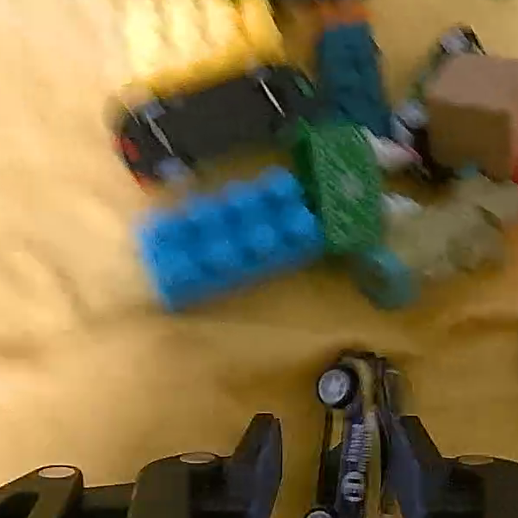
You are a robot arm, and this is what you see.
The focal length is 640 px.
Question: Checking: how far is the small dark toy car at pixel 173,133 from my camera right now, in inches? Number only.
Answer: 6.4

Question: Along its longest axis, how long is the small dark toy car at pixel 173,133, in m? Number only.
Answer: 0.056

